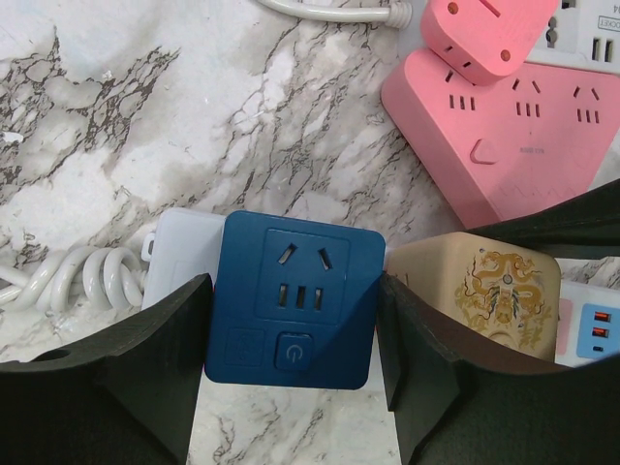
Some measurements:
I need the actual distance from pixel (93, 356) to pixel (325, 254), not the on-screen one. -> A straight line from pixel (93, 356) to pixel (325, 254) would be 8.0 cm long.
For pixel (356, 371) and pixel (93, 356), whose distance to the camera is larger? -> Between pixel (356, 371) and pixel (93, 356), the object deeper in the scene is pixel (356, 371).
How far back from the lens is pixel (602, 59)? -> Pixel (602, 59) is at a depth of 22.5 cm.
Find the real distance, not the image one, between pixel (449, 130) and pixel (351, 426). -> The vector from pixel (449, 130) to pixel (351, 426) has a length of 18.9 cm.
